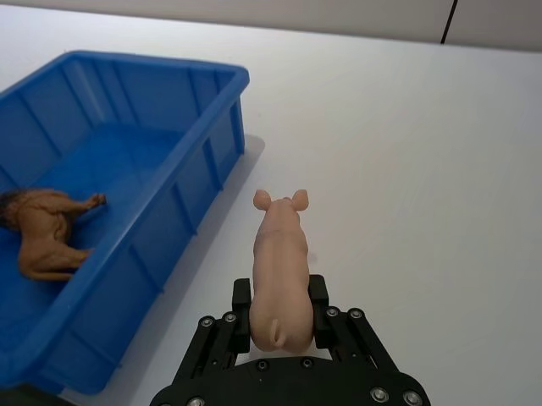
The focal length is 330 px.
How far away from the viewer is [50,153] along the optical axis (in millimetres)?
291

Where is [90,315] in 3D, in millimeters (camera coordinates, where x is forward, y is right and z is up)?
(149, -80, -51)

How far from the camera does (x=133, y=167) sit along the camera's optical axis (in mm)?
292

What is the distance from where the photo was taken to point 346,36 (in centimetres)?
46.3

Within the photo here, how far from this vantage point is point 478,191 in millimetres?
253

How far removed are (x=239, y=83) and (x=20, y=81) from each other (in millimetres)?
177

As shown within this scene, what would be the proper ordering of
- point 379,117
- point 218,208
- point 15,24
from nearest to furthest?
point 218,208 < point 379,117 < point 15,24

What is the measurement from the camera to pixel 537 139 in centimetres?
29.0

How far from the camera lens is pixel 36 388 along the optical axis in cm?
16.7

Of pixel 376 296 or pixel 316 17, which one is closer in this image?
pixel 376 296

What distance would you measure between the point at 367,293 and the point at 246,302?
88 mm

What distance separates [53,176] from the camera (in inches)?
11.36

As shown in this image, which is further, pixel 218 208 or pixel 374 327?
pixel 218 208

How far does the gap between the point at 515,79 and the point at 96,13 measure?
2.105 feet

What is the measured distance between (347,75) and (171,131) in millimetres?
211

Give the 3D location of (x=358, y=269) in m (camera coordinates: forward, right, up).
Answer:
(0.215, 0.058, -0.043)

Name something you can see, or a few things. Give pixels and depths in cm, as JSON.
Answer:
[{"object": "lion", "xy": [47, 231], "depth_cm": 21.1}, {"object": "pale pink pig doll", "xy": [279, 245], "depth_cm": 16.1}, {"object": "box", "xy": [169, 64], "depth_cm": 27.3}, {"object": "white table", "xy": [423, 151], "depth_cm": 28.8}]

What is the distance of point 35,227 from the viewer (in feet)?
0.693
